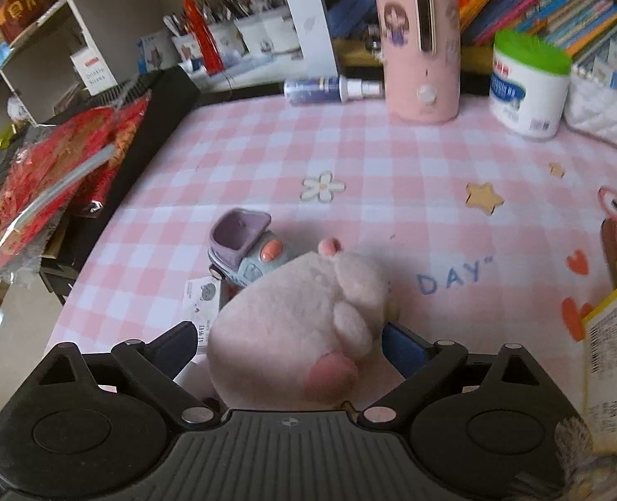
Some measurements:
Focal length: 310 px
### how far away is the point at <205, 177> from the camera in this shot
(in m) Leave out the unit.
0.321

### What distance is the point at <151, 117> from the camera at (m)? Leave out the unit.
0.360

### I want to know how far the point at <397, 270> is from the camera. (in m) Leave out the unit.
0.215

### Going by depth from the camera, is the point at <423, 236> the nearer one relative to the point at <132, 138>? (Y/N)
Y

